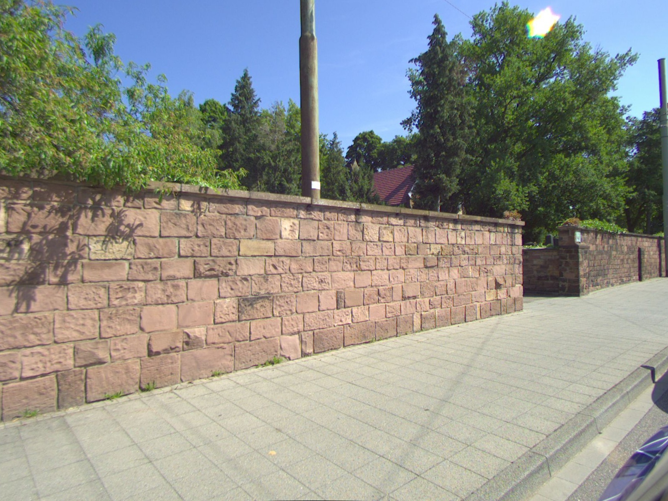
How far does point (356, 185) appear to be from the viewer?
29739 mm

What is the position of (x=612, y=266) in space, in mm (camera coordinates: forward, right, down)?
(15311, 9959, 571)

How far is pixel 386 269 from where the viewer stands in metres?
6.30

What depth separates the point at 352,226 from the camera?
5.83m

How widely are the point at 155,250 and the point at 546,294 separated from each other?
486 inches

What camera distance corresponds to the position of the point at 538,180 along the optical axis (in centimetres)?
2884

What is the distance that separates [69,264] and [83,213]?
1.44 ft

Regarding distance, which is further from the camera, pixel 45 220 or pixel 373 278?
pixel 373 278

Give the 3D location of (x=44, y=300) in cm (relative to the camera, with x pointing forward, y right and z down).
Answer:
(334, -240, 40)

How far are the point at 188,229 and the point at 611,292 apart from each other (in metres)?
13.8

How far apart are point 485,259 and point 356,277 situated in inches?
144

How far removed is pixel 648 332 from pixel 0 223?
29.3 ft

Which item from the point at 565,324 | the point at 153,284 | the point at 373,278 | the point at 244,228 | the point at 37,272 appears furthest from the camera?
the point at 565,324

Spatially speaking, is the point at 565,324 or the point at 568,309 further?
the point at 568,309

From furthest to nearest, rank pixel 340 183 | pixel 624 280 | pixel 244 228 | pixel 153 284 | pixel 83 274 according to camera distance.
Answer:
pixel 340 183
pixel 624 280
pixel 244 228
pixel 153 284
pixel 83 274

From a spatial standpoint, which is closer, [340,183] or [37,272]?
[37,272]

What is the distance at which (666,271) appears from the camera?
2116 cm

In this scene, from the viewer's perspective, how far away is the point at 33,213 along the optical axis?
328 centimetres

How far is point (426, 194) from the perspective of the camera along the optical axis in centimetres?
1846

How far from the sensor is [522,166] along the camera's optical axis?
27569 millimetres

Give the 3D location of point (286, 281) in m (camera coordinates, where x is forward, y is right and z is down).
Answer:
(5.02, -0.58, 0.36)

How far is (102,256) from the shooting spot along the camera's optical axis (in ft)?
11.9

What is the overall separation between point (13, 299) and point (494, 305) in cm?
797
